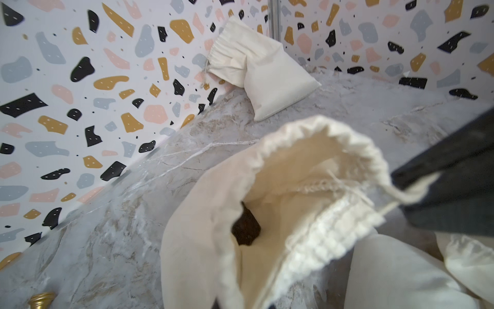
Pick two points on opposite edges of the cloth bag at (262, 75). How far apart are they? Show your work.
True size ≈ 27.3 cm
Endpoints: (221, 33), (290, 105)
Apparent size = √((290 - 221)² + (105 - 33)²) = 100 px
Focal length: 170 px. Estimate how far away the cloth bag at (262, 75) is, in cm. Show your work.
Depth = focal length · true size / apparent size = 170 · 27.3 / 100 = 46.4 cm
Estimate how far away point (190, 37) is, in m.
0.452
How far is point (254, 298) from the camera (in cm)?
6.2
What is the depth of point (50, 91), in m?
0.311
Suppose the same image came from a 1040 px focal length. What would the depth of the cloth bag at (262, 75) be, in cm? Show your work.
Depth = focal length · true size / apparent size = 1040 · 27.3 / 100 = 283.9 cm
